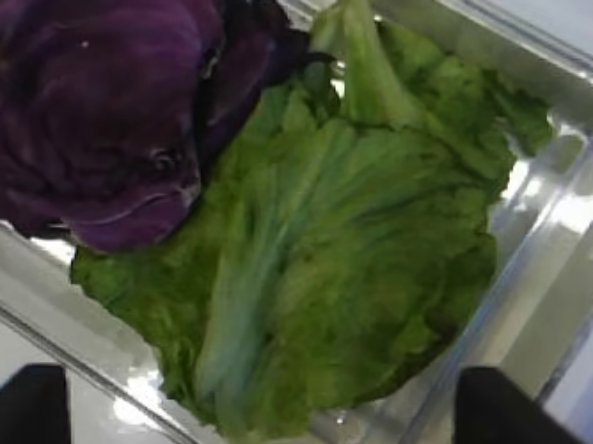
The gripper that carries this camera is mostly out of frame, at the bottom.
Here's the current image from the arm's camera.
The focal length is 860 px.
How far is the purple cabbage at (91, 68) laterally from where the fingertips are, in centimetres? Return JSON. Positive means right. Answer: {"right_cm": -4.7}
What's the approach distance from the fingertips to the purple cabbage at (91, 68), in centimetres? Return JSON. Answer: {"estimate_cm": 13.7}
